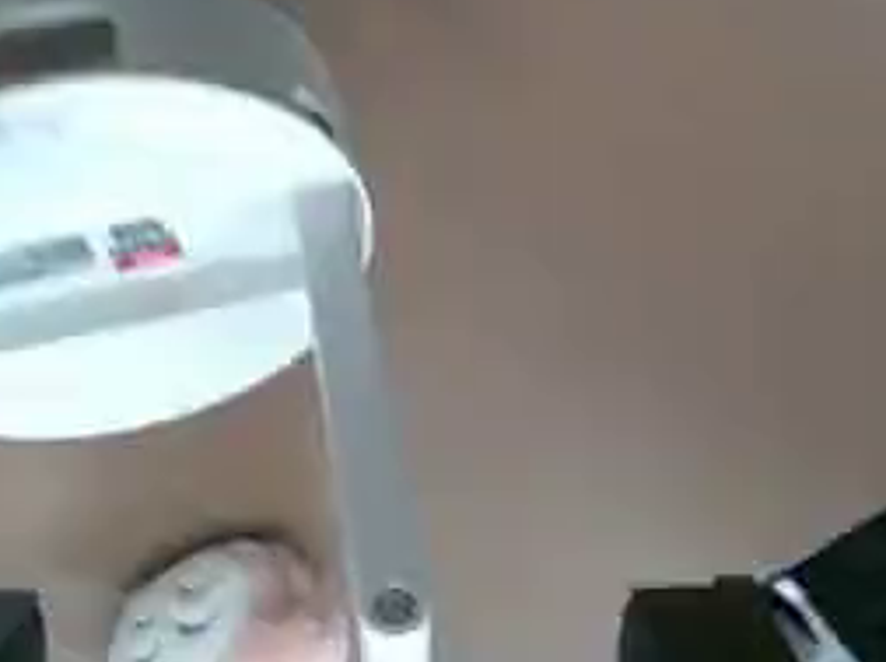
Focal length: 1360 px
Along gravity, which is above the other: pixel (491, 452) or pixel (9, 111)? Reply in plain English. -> Pixel (9, 111) is higher.
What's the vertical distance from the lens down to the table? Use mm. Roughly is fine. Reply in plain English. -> The camera is at 213 millimetres.
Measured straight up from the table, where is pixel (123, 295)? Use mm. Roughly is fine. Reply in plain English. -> It's 36 millimetres up.
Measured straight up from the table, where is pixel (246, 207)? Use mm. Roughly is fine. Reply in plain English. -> It's 36 millimetres up.
